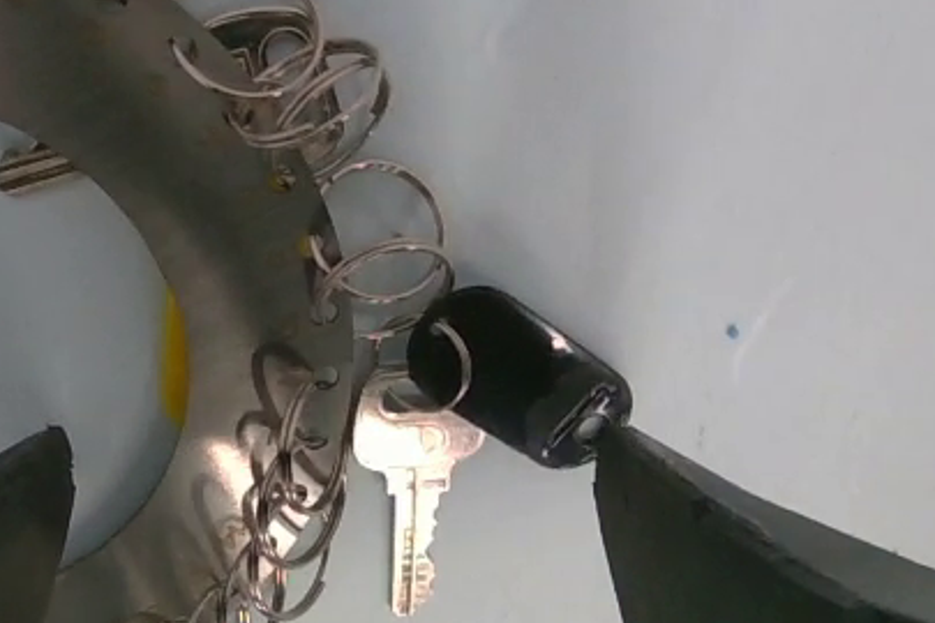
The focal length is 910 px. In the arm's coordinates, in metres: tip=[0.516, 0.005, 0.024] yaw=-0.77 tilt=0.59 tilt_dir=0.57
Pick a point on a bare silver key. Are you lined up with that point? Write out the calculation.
Bare silver key: pixel (407, 490)
Spot straight below the gripper: (322, 439)
Offset right in the picture ≈ 0.015 m
Offset up in the picture ≈ -0.012 m
Picture right, in the arm's axes = (cos(yaw), sin(yaw)) = (cos(-0.77), sin(-0.77)) = (0.718, -0.696)
Picture up, in the arm's axes = (-sin(yaw), cos(yaw)) = (0.696, 0.718)
Move = offset right × picture right + offset up × picture up = 0.015 × (0.718, -0.696) + (-0.012) × (0.696, 0.718) = (0.002, -0.019) m
Target = tip + move = (0.516, 0.005) + (0.002, -0.019) = (0.518, -0.014) m
Length of the move = √(0.002² + (-0.019)²) = 0.019 m
Lined up (within 0.02 m)? 0.019 < 0.02, so yes
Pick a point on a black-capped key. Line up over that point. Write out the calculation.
Black-capped key: pixel (518, 379)
Spot straight below the gripper: (322, 439)
Offset right in the picture ≈ 0.032 m
Offset up in the picture ≈ 0.012 m
Picture right, in the arm's axes = (cos(yaw), sin(yaw)) = (cos(-0.77), sin(-0.77)) = (0.718, -0.696)
Picture up, in the arm's axes = (-sin(yaw), cos(yaw)) = (0.696, 0.718)
Move = offset right × picture right + offset up × picture up = 0.032 × (0.718, -0.696) + 0.012 × (0.696, 0.718) = (0.031, -0.014) m
Target = tip + move = (0.516, 0.005) + (0.031, -0.014) = (0.547, -0.009) m
Length of the move = √(0.031² + (-0.014)²) = 0.034 m
Lined up before the move (within 0.02 m)? 0.034 ≥ 0.02, so no
